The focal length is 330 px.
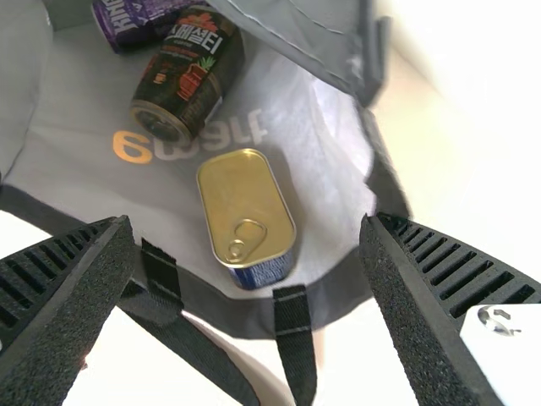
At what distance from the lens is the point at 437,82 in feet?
1.06

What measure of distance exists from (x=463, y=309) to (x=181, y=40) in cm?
30.7

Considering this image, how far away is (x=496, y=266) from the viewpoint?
0.08 metres

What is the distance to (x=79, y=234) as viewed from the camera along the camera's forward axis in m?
0.10

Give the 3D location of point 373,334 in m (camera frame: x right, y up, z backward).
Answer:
(0.076, -0.098, -0.245)

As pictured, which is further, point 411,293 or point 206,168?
point 206,168

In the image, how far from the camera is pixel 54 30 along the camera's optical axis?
0.38 metres

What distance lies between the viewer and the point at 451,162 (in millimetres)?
296

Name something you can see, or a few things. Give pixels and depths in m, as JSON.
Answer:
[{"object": "tin", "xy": [241, 190], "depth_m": 0.242}, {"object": "purple container", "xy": [139, 17], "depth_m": 0.351}, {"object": "dark can", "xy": [188, 76], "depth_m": 0.286}]

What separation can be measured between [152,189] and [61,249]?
0.21 m

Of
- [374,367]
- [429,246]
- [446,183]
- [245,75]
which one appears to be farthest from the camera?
[245,75]

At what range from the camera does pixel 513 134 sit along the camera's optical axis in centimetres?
27.4

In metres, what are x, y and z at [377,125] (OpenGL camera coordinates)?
(0.102, 0.074, -0.318)

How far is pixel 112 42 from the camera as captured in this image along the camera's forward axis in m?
0.36

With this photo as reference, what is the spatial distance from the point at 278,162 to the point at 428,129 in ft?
0.48

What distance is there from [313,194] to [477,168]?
14.8cm

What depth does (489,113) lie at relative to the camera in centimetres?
28.6

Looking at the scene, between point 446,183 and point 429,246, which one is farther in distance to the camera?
point 446,183
